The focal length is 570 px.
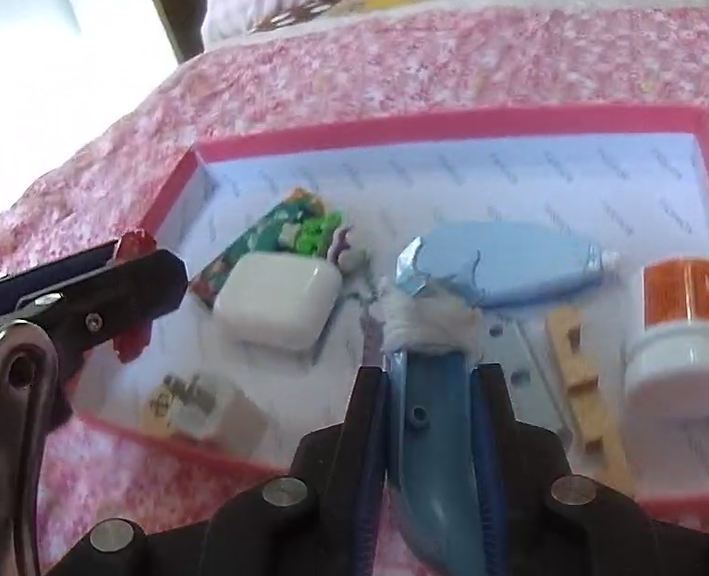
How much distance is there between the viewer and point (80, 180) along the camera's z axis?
45.3cm

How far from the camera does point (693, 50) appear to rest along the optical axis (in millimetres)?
351

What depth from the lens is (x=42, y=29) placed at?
4.312 feet

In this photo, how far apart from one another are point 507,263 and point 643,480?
0.098 metres

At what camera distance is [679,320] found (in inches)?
5.89

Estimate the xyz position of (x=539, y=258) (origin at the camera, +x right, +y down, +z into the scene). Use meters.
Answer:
(0.072, -0.011, 0.214)

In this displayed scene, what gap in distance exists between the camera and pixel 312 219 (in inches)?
10.32

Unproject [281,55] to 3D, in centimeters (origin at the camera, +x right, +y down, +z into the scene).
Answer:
(-7.6, -22.2, 51.9)

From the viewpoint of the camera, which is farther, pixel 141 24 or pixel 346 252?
pixel 141 24

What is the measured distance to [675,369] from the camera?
0.473 ft

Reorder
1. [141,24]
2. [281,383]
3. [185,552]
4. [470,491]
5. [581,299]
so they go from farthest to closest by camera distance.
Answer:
[141,24], [281,383], [581,299], [470,491], [185,552]

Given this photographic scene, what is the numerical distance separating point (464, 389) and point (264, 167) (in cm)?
23.9

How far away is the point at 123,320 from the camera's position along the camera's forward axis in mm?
144

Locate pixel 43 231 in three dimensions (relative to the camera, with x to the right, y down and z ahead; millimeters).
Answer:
(-241, -38, 392)

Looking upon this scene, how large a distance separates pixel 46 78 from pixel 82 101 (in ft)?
0.462

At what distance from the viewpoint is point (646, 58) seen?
36.1cm

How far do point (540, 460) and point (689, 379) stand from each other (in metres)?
0.090

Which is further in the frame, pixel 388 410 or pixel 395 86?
pixel 395 86

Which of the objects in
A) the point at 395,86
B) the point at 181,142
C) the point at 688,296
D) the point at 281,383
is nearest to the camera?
the point at 688,296

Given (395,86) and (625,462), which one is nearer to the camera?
(625,462)

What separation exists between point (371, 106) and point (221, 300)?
203 millimetres

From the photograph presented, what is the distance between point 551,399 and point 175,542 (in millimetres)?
145

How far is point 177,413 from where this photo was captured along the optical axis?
0.210 m
